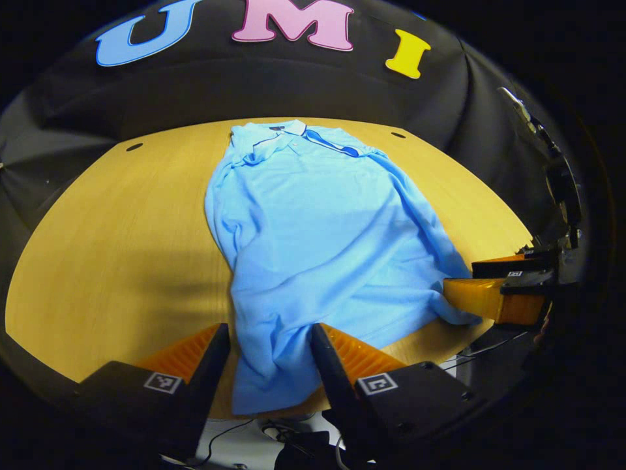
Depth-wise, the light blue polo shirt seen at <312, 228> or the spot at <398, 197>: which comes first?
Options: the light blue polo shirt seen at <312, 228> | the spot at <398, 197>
the light blue polo shirt seen at <312, 228>
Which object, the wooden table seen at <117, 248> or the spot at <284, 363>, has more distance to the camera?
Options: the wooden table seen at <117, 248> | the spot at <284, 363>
the wooden table seen at <117, 248>
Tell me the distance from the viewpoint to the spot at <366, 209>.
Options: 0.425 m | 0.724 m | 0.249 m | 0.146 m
0.249 m
